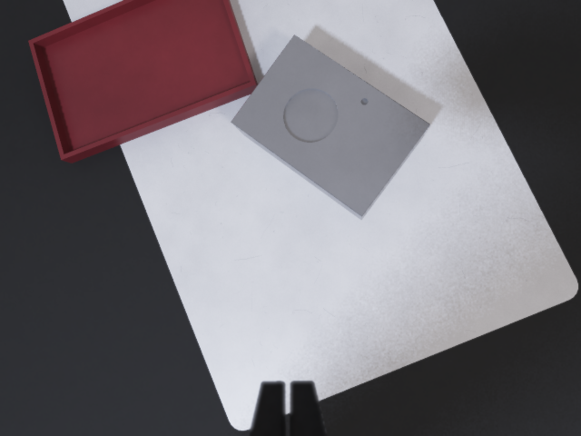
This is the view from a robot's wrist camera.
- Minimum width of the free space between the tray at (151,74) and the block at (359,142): 1.0 centimeters
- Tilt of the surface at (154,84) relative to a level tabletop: 0°
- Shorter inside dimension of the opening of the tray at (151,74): 9.3 centimeters
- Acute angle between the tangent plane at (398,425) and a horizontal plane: 0°
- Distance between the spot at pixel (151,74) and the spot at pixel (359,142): 17.2 centimeters
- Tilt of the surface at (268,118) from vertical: 90°
